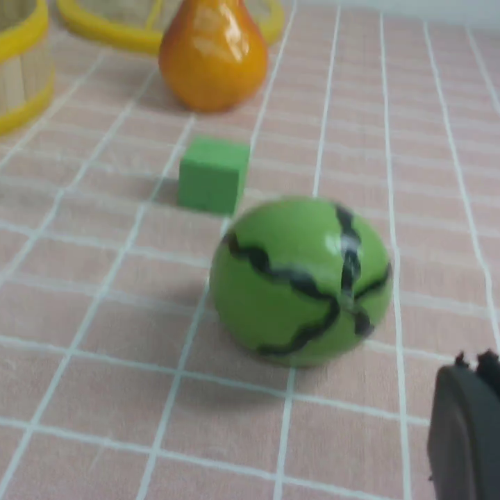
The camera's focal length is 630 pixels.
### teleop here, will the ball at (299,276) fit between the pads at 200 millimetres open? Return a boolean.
True

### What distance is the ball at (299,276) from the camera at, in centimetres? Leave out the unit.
23.1

